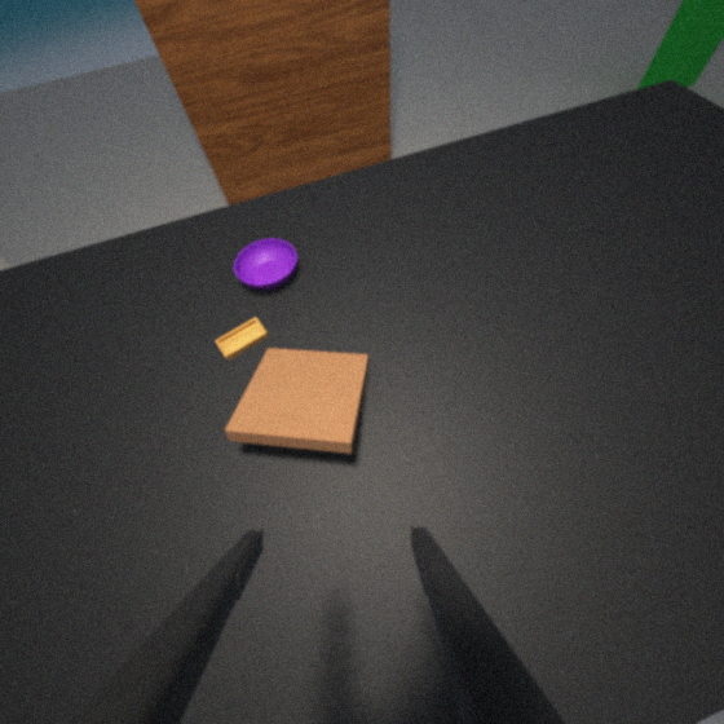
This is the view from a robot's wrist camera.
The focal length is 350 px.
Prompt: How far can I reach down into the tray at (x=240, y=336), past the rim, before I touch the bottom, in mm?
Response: 8

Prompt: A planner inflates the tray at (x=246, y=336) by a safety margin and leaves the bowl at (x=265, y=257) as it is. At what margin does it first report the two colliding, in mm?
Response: 49

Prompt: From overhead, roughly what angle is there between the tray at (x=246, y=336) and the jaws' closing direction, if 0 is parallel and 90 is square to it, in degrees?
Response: 35

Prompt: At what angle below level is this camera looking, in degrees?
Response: 60

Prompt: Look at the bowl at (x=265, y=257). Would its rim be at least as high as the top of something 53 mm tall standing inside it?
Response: no

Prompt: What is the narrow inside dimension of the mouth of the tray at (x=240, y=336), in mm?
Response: 31

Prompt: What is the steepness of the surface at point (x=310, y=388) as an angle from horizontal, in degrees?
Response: 19

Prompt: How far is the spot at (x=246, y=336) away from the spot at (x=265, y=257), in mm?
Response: 163

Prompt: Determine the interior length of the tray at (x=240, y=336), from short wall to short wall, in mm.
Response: 64

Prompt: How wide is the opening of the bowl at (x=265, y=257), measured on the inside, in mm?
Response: 99

